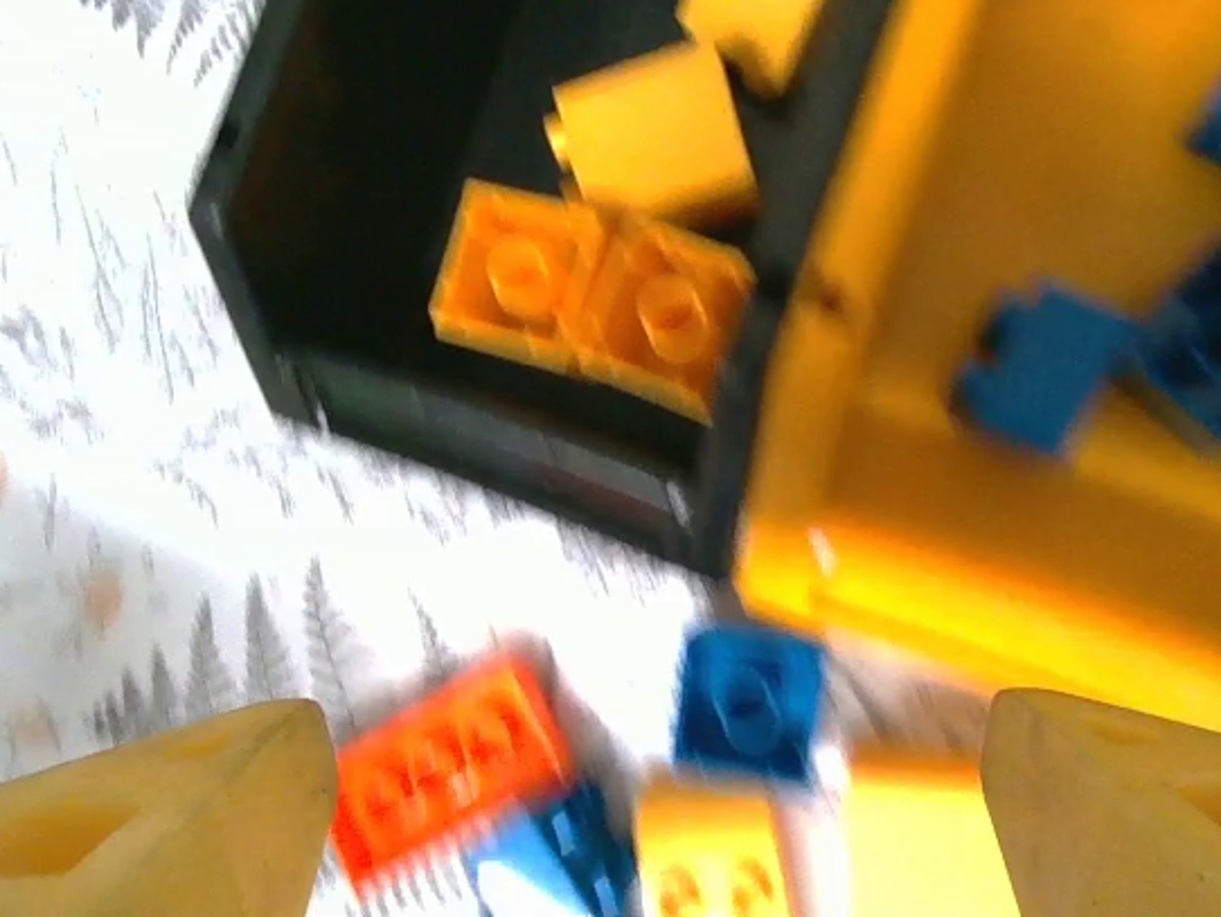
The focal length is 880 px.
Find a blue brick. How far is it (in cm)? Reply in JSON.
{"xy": [749, 699], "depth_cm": 19.3}
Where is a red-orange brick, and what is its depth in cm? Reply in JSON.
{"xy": [451, 762], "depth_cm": 21.4}
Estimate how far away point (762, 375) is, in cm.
14.2
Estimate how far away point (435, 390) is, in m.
0.192
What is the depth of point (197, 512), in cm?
25.4
